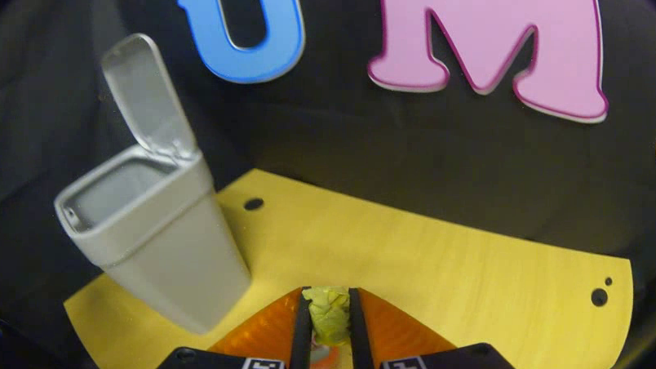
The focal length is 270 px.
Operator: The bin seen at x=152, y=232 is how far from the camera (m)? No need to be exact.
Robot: Looks like 0.24 metres.
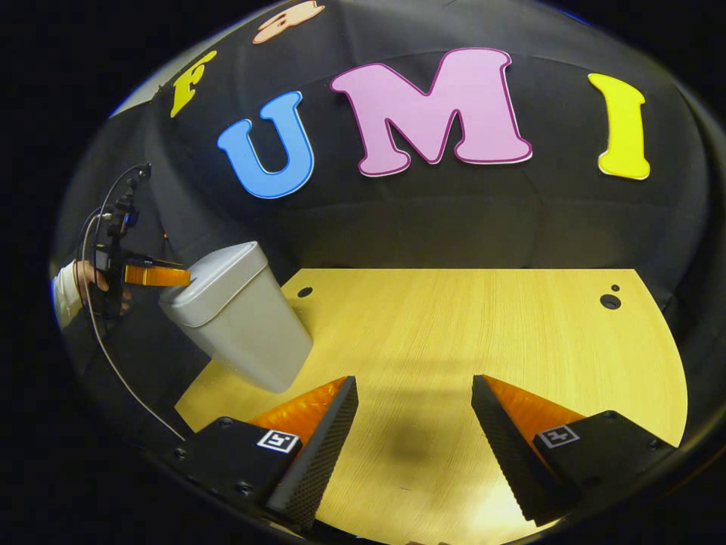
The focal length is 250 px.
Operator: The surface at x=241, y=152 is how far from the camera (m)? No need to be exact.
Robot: Looks like 0.55 metres.
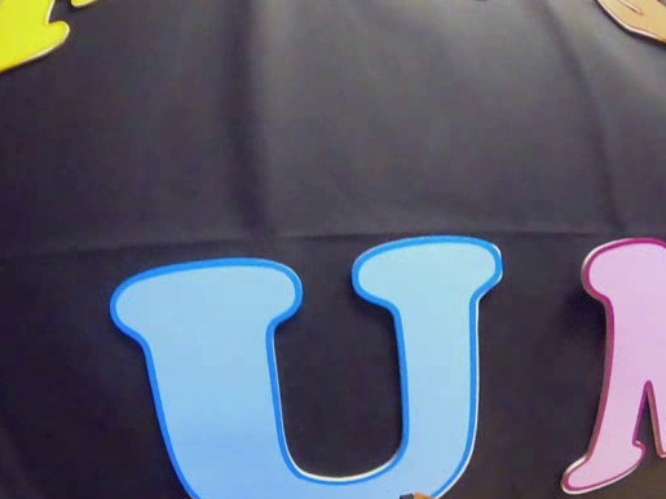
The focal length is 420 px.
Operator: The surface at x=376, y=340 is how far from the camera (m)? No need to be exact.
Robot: Looks like 0.33 metres.
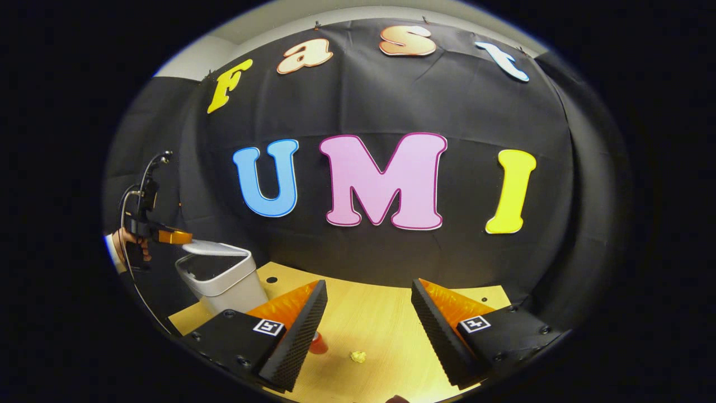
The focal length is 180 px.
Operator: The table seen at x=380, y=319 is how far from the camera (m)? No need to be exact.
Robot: Looks like 0.47 metres.
